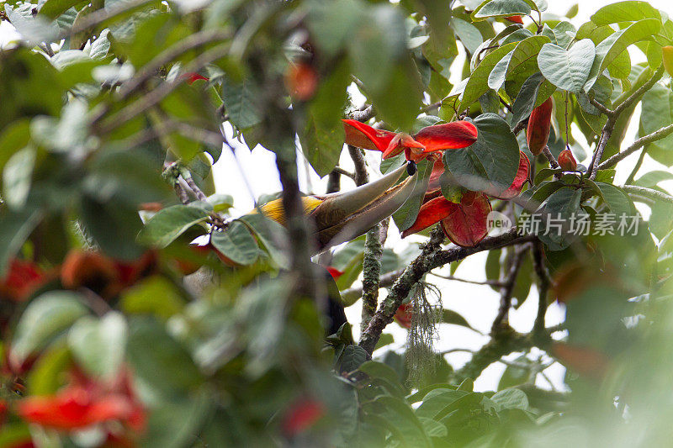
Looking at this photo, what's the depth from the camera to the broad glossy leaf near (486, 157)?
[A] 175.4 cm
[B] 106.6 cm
[B]
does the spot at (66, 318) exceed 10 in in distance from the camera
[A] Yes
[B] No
[A]
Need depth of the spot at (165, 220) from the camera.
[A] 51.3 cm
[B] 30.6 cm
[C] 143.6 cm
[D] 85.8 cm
[D]
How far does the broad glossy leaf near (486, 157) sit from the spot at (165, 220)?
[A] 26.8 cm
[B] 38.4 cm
[B]
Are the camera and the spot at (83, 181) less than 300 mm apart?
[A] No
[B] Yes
[A]
